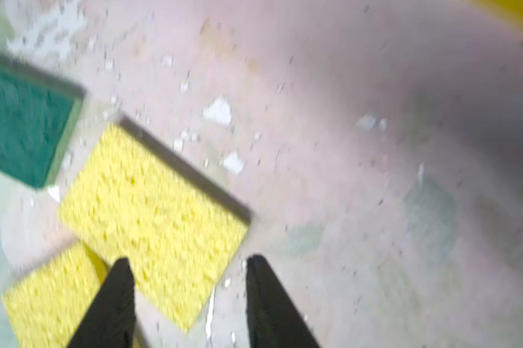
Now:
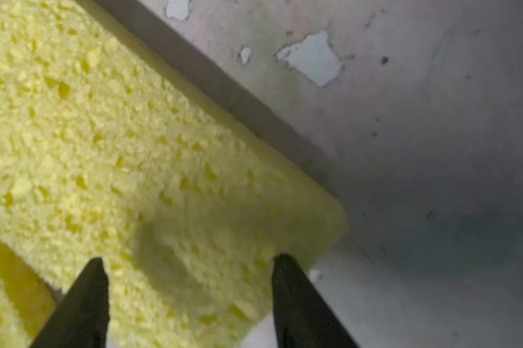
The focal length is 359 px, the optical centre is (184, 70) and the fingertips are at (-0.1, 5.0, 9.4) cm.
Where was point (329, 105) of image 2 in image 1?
[241, 182]
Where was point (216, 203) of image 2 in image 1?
[196, 226]
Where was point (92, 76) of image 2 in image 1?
[144, 174]
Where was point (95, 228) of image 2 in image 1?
[145, 244]
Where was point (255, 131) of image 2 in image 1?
[212, 196]
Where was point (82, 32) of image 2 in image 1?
[141, 157]
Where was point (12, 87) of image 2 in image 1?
[111, 181]
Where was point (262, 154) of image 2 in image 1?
[213, 203]
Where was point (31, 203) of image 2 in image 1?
[115, 236]
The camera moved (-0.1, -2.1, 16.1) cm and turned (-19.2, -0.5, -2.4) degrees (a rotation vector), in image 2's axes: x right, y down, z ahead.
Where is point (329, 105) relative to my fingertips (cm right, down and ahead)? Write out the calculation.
Same point in image 1: (241, 182)
Lens distortion: small
Without the rotation = (241, 182) rotated by (19.2, 0.5, 2.4) degrees = (239, 61)
Disparity in x = 239 − 329 = -90 px
Pixels from centre = 239 − 184 = 55 px
Depth = (focal length × move right − pixels from centre × move ahead) ÷ disparity = (359 × (-0.1) − 55 × 16.1) ÷ (-90) = (-35.9 − 885.5) ÷ (-90) = -921.4 ÷ (-90) = 10.2 cm
Right of the camera = (x − centre x) × depth ÷ focal length = (329 − 184) × 10.2 ÷ 359 = 4.1 cm
Down from the camera = (y − centre y) × depth ÷ focal length = (105 − 70) × 10.2 ÷ 359 = 1.0 cm
Offset = (right, down, depth) − fingertips = (4.1, 1.0, 10.2) − (-0.1, 5.0, 9.4) = (4.2, -4.0, 0.8) cm
Is that point where the fingertips would close? no
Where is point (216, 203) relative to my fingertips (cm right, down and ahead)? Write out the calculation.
Same point in image 1: (196, 226)
Lens distortion: small, but non-square pixels can throw off triangulation
Depth by eye ≈ 9.8 cm
Right of the camera ≈ 0.8 cm
Down from the camera ≈ 3.4 cm
Offset = (right, down, depth) − fingertips = (0.8, 3.4, 9.8) − (-0.1, 5.0, 9.4) = (0.9, -1.6, 0.4) cm
Is that point where the fingertips would close? maybe
